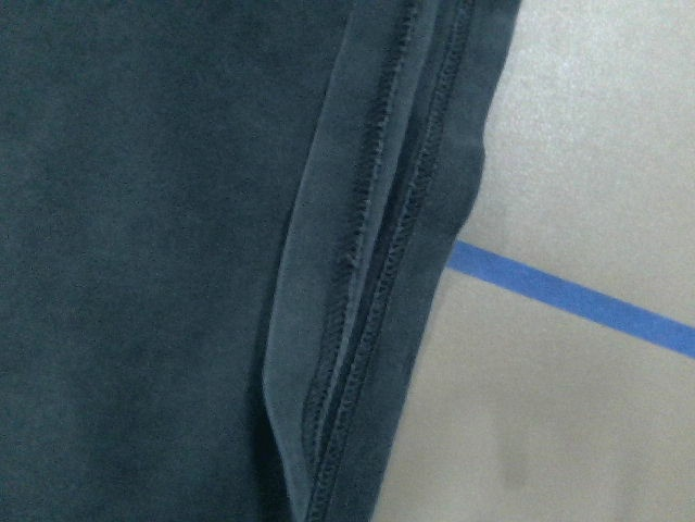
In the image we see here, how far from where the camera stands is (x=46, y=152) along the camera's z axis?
15.6 cm

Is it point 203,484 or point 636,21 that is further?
point 636,21

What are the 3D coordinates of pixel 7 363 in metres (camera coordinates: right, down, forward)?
(-0.104, 0.032, 0.152)

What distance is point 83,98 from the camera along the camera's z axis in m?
0.157

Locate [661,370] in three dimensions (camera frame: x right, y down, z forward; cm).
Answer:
(10.6, 3.8, 17.0)

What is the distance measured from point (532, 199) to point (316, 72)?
0.083m

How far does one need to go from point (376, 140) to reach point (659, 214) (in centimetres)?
10.2

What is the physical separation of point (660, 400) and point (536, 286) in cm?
5.8

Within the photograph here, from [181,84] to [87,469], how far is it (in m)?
0.122

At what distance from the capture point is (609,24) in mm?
174

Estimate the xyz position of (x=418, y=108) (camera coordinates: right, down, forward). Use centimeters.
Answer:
(2.2, -4.8, 15.9)

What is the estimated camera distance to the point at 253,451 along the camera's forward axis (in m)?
0.156

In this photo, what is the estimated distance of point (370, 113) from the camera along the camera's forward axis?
158 millimetres

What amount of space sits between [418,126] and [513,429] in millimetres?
104

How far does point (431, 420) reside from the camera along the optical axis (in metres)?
0.166

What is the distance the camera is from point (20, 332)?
6.01 inches

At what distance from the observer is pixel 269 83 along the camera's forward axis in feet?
0.525

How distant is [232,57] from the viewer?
0.159m
